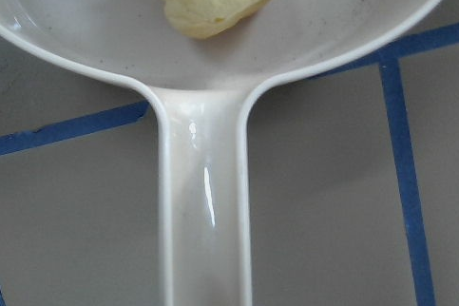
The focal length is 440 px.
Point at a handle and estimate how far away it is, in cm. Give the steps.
Pixel: (205, 250)
Edge pixels: (160, 248), (249, 246)
Size in pixels = sqrt((249 - 160)^2 + (248 - 246)^2) = 89 px
Real size ≈ 2.7 cm
Depth = focal length * real size / size in pixels = 440 * 2.7 / 89 = 13.3 cm
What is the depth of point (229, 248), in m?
0.138
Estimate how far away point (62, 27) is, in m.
0.213
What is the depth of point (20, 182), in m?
0.244
